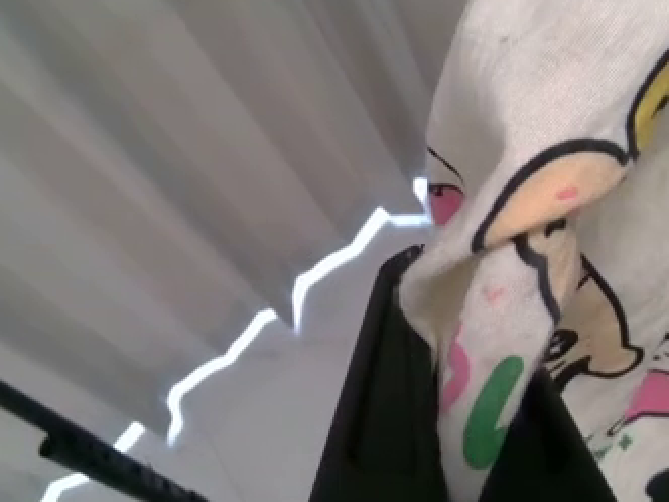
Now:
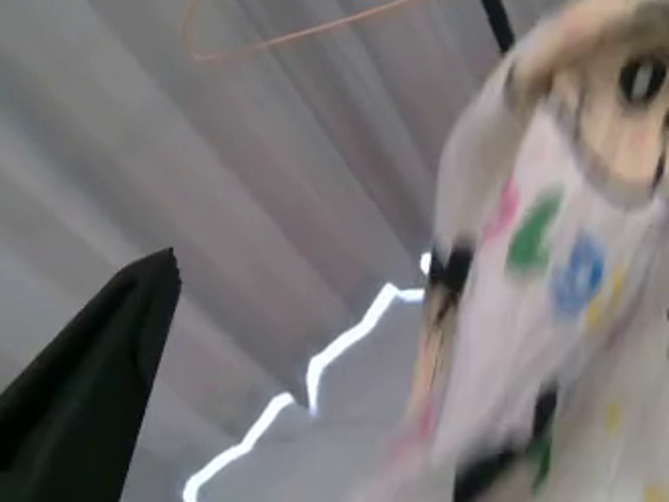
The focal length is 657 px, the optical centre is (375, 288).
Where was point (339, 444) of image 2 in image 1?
[324, 362]
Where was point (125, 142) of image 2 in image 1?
[123, 45]
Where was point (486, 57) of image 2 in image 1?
out of view
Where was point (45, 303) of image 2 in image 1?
[35, 208]
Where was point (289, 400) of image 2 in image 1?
[272, 316]
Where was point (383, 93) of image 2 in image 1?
[389, 11]
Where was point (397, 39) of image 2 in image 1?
out of view
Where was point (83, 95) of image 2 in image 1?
out of view
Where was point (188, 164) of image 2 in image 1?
[186, 72]
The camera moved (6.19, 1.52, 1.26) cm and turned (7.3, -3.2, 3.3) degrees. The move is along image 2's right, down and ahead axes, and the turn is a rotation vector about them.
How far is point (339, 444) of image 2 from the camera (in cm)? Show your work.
Same point in image 1: (324, 362)
Lens distortion: small
Corrected for the turn = (324, 362) rotated by (-7.3, 3.2, -3.3) degrees = (367, 450)
Shift in x = 367 − 339 = 28 px
Pixels from centre = 367 − 375 = -8 px
Depth = (focal length × move right − pixels from centre × move ahead) / shift = (657 × 6.19 − (-8) × 1.26) / 28 = (4066.83 − (-10.08)) / 28 = 4076.91 / 28 = 145.6 cm
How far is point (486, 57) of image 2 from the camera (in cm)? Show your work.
Same point in image 1: out of view, so can't triangulate
Depth ≈ 159.4 cm
